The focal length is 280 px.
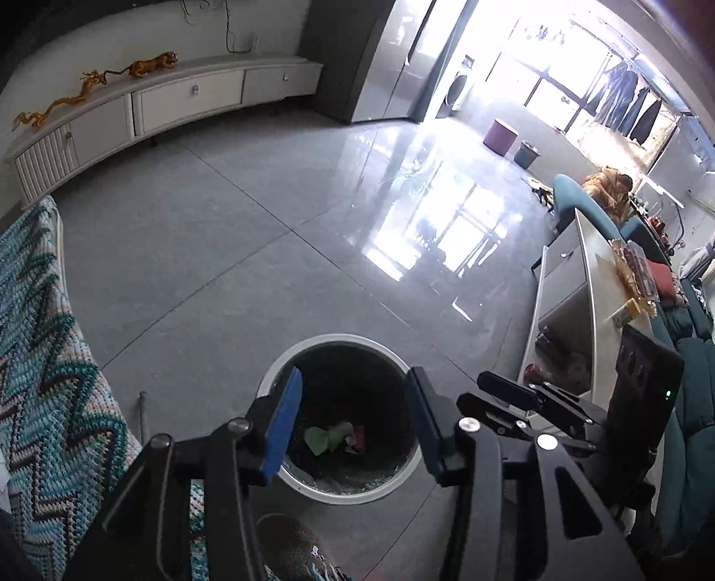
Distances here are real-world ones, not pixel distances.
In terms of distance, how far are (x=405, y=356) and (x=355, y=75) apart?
1.602 metres

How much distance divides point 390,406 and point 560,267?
88.7 centimetres

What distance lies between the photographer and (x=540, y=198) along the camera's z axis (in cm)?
205.1

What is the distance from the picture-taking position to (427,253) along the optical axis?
1.025 m

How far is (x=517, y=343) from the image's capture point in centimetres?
92.1

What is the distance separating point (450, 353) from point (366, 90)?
158.4cm

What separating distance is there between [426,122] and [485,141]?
855 millimetres

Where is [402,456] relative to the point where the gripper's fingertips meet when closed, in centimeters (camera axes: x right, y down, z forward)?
(7.5, 20.3, 24.0)

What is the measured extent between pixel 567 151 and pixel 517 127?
2.392 feet

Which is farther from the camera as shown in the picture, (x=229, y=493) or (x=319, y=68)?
(x=319, y=68)

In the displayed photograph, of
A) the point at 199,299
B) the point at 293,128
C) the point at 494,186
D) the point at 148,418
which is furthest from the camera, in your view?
the point at 494,186

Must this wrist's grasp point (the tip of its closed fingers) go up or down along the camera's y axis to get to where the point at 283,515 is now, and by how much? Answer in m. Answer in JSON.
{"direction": "down", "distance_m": 0.404}

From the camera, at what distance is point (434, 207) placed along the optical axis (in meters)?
1.248

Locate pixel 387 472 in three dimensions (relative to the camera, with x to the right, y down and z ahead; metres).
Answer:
(0.049, 0.252, 0.346)

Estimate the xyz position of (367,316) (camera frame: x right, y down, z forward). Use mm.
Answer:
(38, 44, 782)

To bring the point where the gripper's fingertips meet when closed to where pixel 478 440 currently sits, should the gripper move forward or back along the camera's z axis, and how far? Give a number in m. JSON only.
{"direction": "back", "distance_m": 0.063}

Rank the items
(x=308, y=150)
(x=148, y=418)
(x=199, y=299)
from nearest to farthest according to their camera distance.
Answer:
(x=148, y=418), (x=199, y=299), (x=308, y=150)

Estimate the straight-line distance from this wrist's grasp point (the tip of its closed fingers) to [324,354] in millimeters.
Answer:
296

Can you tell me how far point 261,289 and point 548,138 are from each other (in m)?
3.722

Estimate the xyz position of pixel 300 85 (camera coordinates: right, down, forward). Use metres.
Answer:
(-0.329, -1.341, 1.300)

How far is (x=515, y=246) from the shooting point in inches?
52.46

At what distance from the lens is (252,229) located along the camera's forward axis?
0.836 m

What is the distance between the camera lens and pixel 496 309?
0.983 metres

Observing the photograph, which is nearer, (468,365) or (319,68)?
(468,365)

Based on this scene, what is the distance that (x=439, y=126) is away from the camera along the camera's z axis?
2.258 meters

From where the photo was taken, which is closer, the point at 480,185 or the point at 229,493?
the point at 229,493

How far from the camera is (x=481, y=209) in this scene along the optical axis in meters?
1.427
